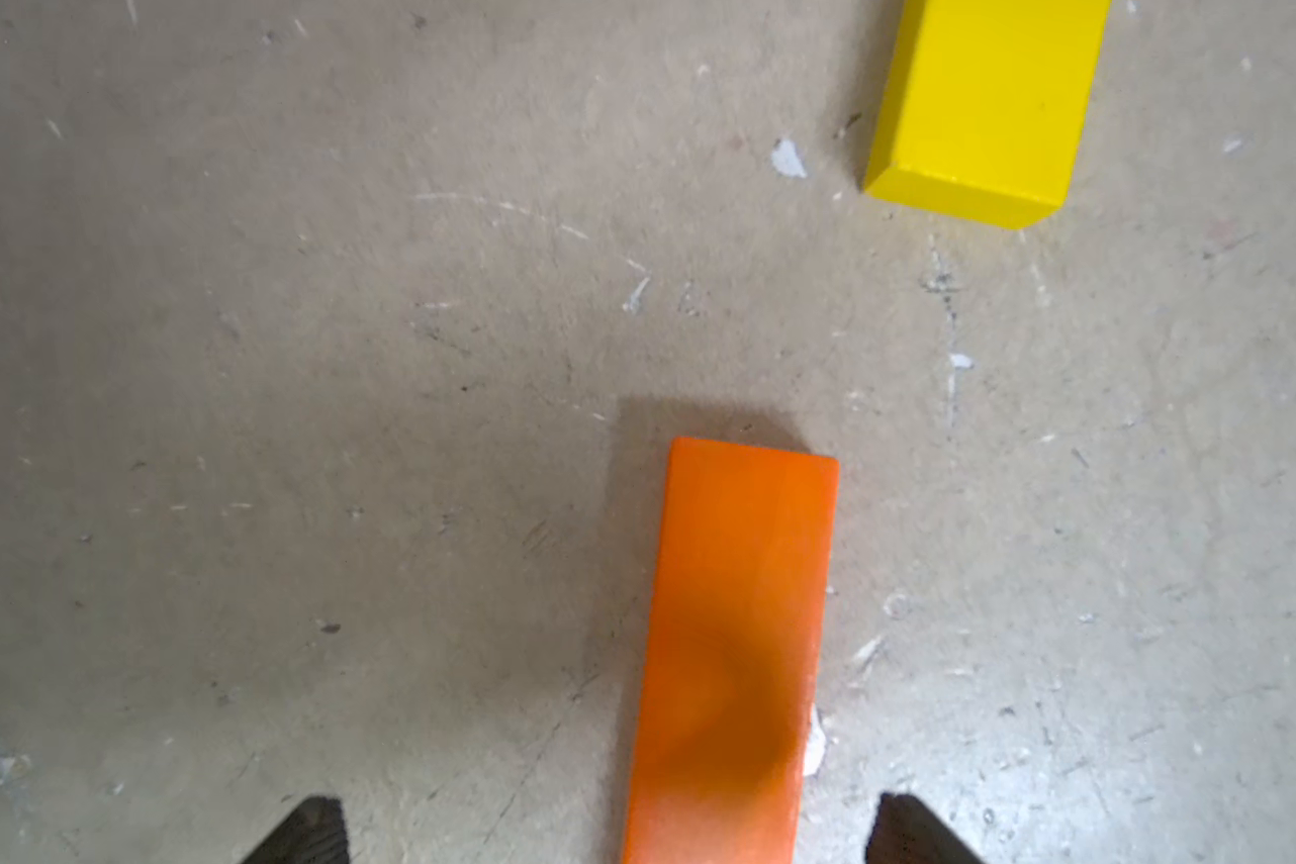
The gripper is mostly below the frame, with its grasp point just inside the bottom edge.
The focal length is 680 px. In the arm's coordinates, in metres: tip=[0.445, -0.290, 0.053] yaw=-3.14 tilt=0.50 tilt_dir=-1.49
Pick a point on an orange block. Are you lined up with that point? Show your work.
Orange block: at (749, 499)
Where the gripper would land: (624, 769)
Error right in the image ≈ 0.021 m
Error up in the image ≈ 0.044 m
Image right, in the arm's axes = (cos(yaw), sin(yaw)) = (cos(-3.14), sin(-3.14)) = (-1.000, -0.002)
Image up, in the arm's axes = (-sin(yaw), cos(yaw)) = (0.002, -1.000)
Move = error right × image right + error up × image up = 0.021 × (-1.000, -0.002) + 0.044 × (0.002, -1.000) = (-0.021, -0.044) m
Goal = tip + move = (0.445, -0.290) + (-0.021, -0.044) = (0.424, -0.334) m
Length of the move = √((-0.021)² + (-0.044)²) = 0.049 m
Lined up (within 0.02 m)? 0.049 ≥ 0.02, so no
